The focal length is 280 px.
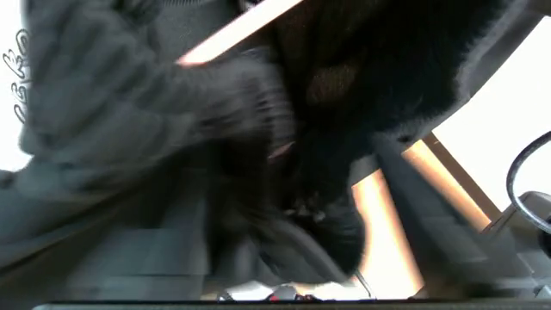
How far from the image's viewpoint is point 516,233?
0.41 metres

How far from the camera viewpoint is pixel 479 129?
1230 mm

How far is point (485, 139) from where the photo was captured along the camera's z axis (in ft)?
4.05

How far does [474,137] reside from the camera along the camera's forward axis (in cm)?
126.6

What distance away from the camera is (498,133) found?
3.855 feet

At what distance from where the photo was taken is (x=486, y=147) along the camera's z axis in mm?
1248

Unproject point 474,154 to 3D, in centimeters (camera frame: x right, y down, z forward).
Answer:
(95.5, 0.5, 130.5)

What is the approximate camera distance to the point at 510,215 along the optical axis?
1.387 ft

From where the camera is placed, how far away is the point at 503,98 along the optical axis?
1.09m

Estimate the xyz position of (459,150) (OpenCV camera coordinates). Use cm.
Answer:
(91.7, -1.7, 135.8)

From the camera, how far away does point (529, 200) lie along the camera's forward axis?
43.5 cm
